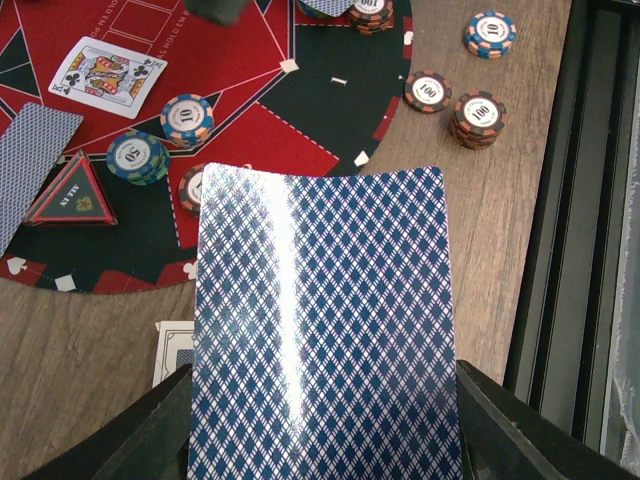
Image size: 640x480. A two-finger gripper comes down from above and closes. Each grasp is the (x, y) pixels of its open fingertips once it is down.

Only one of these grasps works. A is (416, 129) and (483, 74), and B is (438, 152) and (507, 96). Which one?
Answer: B

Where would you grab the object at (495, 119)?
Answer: [[440, 105], [508, 143]]

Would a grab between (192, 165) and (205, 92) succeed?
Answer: Yes

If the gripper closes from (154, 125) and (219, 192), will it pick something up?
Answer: No

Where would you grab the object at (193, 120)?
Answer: [[156, 118], [228, 134]]

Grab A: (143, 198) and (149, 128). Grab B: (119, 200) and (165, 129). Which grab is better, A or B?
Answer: A

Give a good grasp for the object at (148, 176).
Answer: [[104, 146], [179, 178]]

